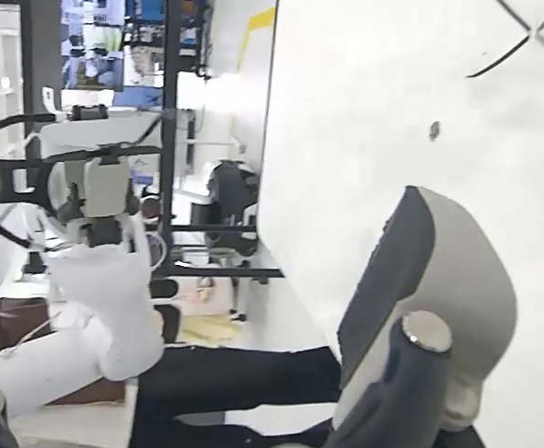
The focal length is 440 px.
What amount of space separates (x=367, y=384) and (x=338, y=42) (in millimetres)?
446

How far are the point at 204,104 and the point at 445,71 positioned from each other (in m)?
3.965

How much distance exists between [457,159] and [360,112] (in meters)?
0.142

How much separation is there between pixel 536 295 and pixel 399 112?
17.1 centimetres

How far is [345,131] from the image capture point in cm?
46.3

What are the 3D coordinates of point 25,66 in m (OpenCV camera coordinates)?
(-0.543, -0.334, 0.863)

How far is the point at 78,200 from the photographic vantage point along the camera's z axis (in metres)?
0.256

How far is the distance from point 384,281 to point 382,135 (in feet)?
1.050

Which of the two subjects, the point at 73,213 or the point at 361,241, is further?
the point at 361,241

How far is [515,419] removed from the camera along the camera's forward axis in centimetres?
27.4

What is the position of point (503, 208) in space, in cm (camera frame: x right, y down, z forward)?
(12.7, -0.8, 27.8)

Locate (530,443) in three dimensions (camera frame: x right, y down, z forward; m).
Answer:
(0.128, 0.111, 0.264)

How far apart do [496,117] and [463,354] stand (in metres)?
0.230

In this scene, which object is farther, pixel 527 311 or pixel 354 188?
pixel 354 188

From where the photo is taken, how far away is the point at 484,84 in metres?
0.285

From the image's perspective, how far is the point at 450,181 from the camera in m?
0.321

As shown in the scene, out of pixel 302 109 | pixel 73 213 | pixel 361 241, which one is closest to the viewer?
pixel 73 213

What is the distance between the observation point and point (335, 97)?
0.481m

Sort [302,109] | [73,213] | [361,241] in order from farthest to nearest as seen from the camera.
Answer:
[302,109] > [361,241] > [73,213]

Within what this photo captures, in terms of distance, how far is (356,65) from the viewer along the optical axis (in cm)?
43.5

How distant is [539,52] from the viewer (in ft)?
0.807

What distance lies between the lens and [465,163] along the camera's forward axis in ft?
1.003
